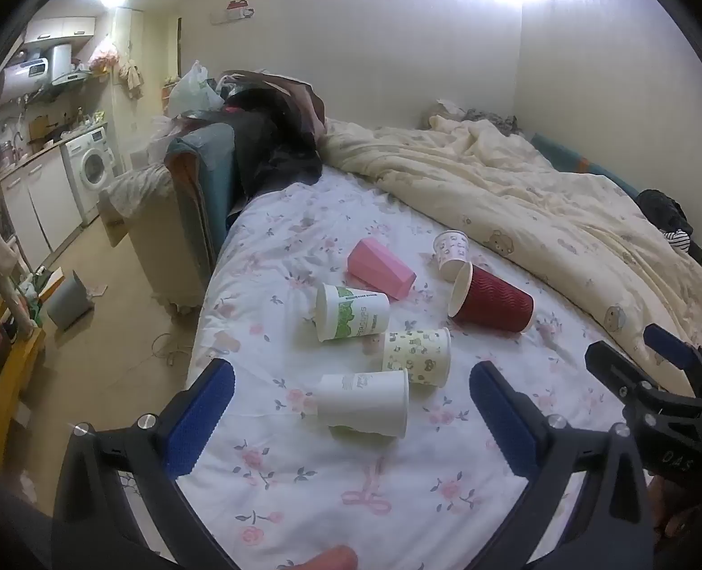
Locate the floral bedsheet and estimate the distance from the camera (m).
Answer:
[394, 489], 0.214 m

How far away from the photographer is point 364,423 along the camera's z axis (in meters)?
0.232

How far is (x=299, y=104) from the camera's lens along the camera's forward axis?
1.012 meters

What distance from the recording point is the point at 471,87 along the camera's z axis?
1269mm

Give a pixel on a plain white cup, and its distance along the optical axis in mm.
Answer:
(363,404), 232 mm

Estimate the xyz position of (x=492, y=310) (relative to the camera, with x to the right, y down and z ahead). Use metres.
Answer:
(0.203, 0.037, 0.359)

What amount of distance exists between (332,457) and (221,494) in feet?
0.388

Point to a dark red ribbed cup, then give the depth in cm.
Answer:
(491, 298), 35.5 cm

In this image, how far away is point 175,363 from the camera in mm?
801

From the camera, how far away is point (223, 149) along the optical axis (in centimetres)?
45.1

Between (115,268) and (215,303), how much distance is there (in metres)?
1.373

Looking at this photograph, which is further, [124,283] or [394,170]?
[124,283]

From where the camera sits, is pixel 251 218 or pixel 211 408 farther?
pixel 251 218

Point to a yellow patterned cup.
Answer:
[417, 356]

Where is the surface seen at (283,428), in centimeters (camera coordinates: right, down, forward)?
(-7.0, 15.0, 25.5)

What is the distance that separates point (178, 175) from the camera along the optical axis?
37.8 centimetres

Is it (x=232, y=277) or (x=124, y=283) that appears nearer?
(x=232, y=277)

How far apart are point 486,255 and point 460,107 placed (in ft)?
4.514

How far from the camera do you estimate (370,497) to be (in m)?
0.206

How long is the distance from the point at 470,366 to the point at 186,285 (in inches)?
34.47

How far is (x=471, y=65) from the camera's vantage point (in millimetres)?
1186

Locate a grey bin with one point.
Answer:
(70, 300)

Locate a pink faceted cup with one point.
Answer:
[381,269]
